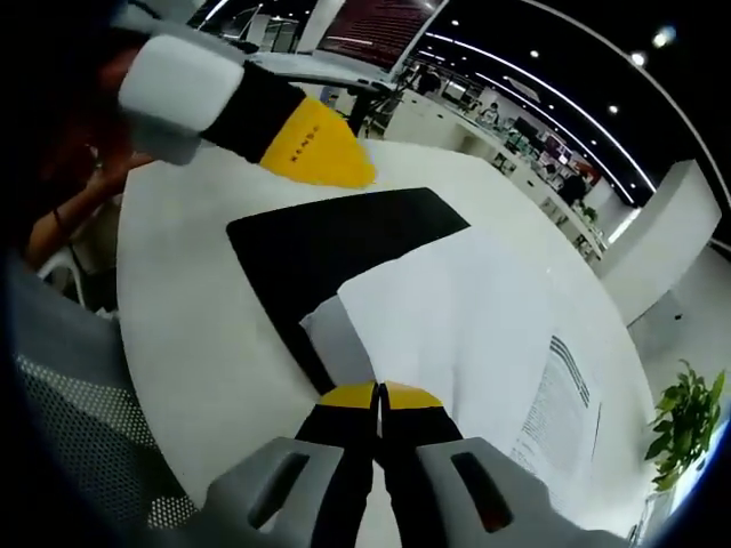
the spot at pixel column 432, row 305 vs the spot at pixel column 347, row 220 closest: spot at pixel column 432, row 305
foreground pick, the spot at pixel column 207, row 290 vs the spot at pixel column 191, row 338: spot at pixel column 191, row 338
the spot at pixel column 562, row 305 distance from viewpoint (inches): 13.6
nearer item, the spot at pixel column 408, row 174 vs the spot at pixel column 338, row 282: spot at pixel column 338, row 282
